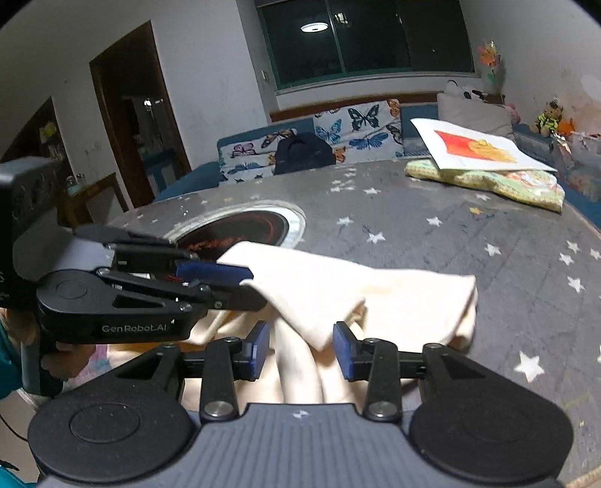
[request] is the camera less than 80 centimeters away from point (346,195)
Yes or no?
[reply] yes
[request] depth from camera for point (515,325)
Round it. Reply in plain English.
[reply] Measured from the camera, point (515,325) is 18 centimeters away.
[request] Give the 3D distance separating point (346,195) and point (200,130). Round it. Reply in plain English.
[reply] Point (200,130) lies at a distance from point (346,195) of about 210 centimeters.
